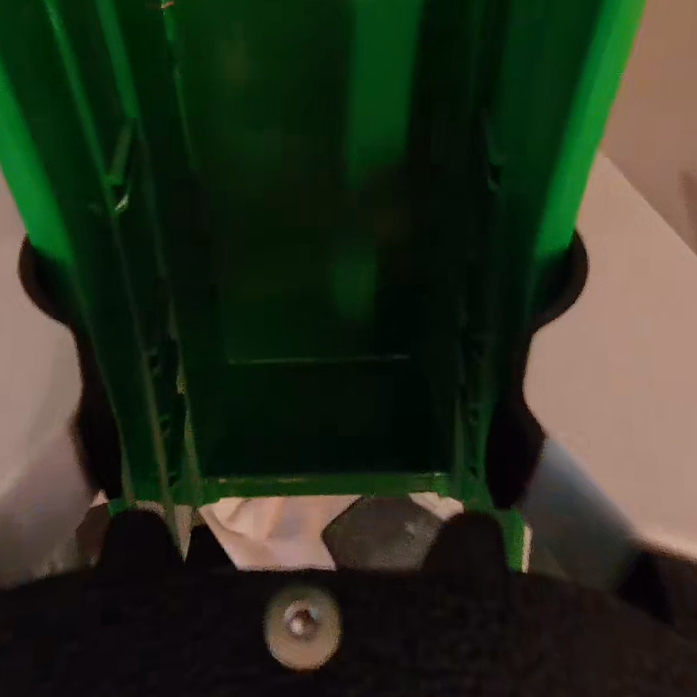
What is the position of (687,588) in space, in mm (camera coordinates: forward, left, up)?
(66, -29, -19)

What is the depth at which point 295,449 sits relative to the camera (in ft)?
0.716

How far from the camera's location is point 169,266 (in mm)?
152

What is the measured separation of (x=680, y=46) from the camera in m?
0.375

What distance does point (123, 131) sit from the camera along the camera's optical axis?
0.115 m

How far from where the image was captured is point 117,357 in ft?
0.396

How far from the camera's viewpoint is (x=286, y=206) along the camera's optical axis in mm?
187

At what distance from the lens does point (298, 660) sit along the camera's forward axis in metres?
0.058

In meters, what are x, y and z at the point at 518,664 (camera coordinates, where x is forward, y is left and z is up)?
(0.056, -0.012, -0.022)

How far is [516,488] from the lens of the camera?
0.082 metres

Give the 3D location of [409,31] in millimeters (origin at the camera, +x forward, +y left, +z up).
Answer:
(153, -16, 83)

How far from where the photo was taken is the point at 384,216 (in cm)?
19.1
